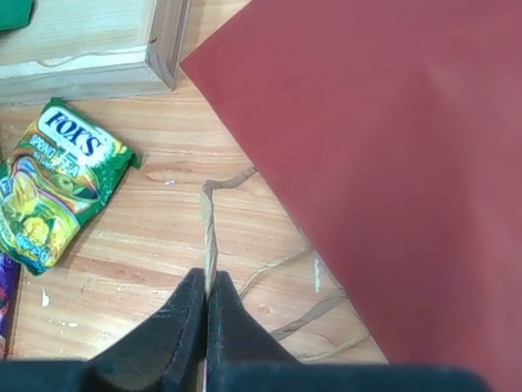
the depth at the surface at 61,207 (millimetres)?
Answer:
415 millimeters
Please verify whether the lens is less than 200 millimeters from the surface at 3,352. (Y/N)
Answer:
N
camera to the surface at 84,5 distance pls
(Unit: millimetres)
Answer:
523 millimeters
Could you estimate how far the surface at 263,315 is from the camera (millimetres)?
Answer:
353 millimeters
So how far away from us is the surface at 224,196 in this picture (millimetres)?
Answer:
396 millimeters
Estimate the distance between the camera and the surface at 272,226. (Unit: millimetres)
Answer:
373 millimeters
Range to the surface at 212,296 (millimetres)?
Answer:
117 millimeters
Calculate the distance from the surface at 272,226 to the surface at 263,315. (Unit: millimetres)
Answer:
70 millimeters
